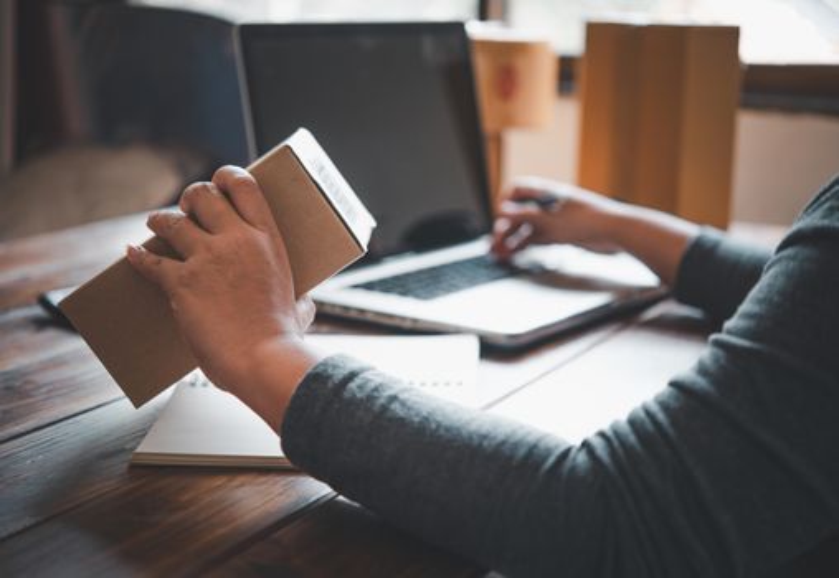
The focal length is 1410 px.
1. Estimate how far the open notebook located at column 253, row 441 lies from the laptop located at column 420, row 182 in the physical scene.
Approximately 50 cm
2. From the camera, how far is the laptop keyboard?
Approximately 119 cm
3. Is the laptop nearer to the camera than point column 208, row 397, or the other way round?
Point column 208, row 397
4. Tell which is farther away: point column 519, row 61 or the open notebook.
Point column 519, row 61
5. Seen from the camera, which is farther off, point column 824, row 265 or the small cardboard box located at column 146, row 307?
The small cardboard box located at column 146, row 307
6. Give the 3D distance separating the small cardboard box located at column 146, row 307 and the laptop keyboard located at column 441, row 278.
Approximately 36 cm
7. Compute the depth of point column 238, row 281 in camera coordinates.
Approximately 83 cm
